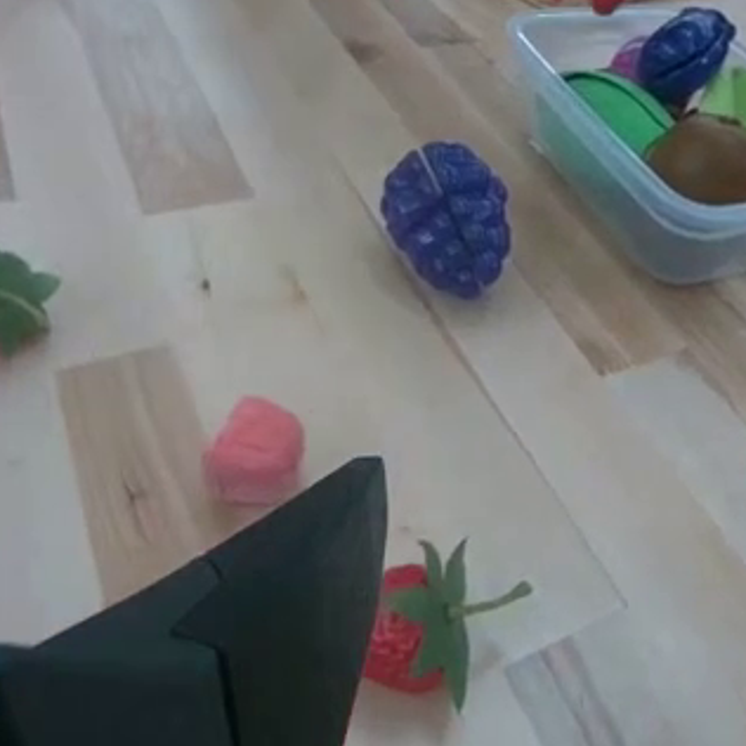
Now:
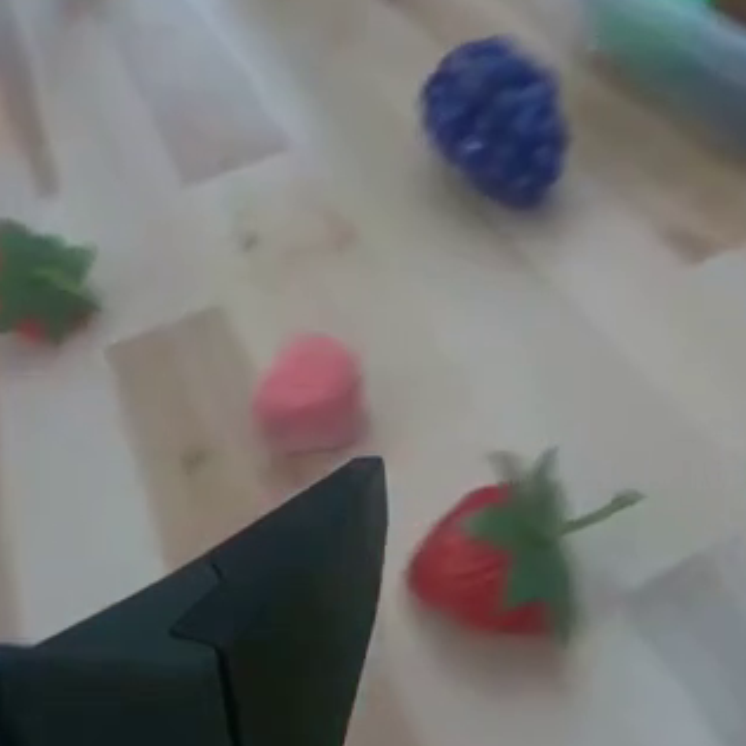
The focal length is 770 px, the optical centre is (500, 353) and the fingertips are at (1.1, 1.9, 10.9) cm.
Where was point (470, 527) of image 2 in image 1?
[394, 602]
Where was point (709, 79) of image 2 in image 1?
[633, 210]
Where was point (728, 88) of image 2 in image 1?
[647, 223]
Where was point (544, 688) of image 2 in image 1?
out of view
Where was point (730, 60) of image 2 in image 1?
[653, 202]
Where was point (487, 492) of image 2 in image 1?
[411, 571]
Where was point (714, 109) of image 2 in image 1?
[633, 236]
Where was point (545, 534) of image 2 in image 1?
[453, 612]
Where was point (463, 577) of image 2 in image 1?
[383, 644]
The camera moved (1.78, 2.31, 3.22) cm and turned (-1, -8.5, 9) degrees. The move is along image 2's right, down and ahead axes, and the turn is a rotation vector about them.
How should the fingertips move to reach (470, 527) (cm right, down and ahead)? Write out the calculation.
In image 1: (394, 602)
Lens distortion: small
Corrected for the turn = (394, 602) rotated by (1, 8.5, -9) degrees = (547, 590)
Parallax in x = 547 - 470 = 77 px
Pixels from centre = 547 - 500 = 47 px
Depth = (focal length * move right - pixels from centre * move ahead) / parallax = (770 * 1.78 - 47 * 3.22) / 77 = (1370.6 - 151.34) / 77 = 1219.26 / 77 = 15.8 cm
Right of the camera = (x - centre x) * depth / focal length = (470 - 500) * 15.8 / 770 = -0.6 cm
Down from the camera = (y - centre y) * depth / focal length = (527 - 353) * 15.8 / 770 = 3.6 cm
From the fingertips = (right, down, depth) - fingertips = (-0.6, 3.6, 15.8) - (1.1, 1.9, 10.9) = (-1.7, 1.7, 4.9) cm
If I closed now, would that point be between the fingertips? no
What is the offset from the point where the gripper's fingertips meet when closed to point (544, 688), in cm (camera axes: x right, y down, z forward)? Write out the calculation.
In image 1: out of view, so can't triangulate
Depth: about 16.4 cm
Right of the camera = (x - centre x) * depth / focal length = (544 - 500) * 16.4 / 770 = 0.9 cm
Down from the camera = (y - centre y) * depth / focal length = (688 - 353) * 16.4 / 770 = 7.1 cm
From the fingertips = (right, down, depth) - fingertips = (0.9, 7.1, 16.4) - (1.1, 1.9, 10.9) = (-0.2, 5.2, 5.5) cm
If I closed now, would that point be between the fingertips? no
